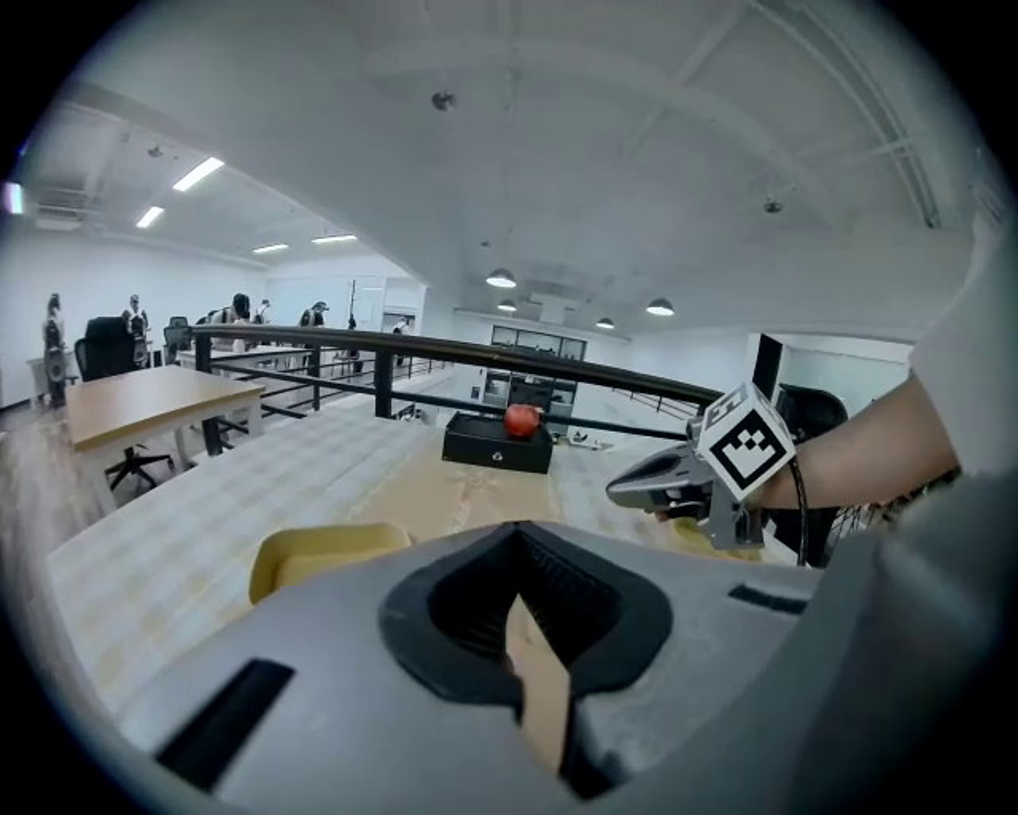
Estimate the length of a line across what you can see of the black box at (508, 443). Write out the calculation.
Actual span ~ 23.6 cm
Endpoints: (446, 435), (551, 450)
Span in the image = sqrt((551 - 446)**2 + (450 - 435)**2) = 106 px
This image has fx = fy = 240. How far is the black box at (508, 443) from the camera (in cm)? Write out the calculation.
Distance = focal length * actual span / span in the image = 240 * 23.6 / 106 = 53.4 cm
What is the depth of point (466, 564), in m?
0.07
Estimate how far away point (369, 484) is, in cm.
38.0
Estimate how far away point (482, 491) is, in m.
0.44
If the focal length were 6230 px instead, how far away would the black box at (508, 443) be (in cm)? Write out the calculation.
Distance = focal length * actual span / span in the image = 6230 * 23.6 / 106 = 1387.1 cm
